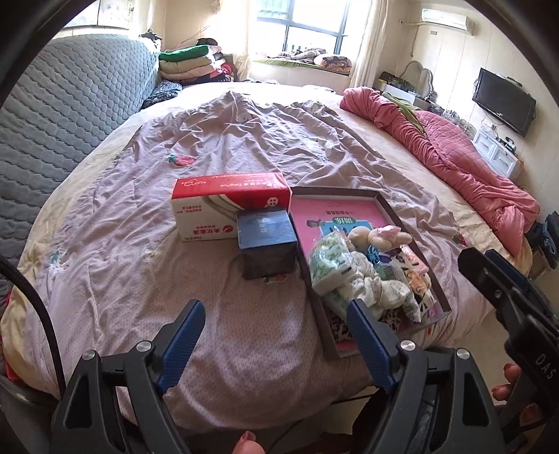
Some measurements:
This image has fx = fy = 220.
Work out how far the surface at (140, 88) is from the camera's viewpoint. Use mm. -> 853 millimeters.
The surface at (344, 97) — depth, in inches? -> 41.0 inches.
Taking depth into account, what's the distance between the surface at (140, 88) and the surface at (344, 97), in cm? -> 127.5 centimeters.
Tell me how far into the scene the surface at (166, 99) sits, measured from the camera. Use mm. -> 961 millimeters.
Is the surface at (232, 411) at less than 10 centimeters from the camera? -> No.
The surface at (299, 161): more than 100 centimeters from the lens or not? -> No.
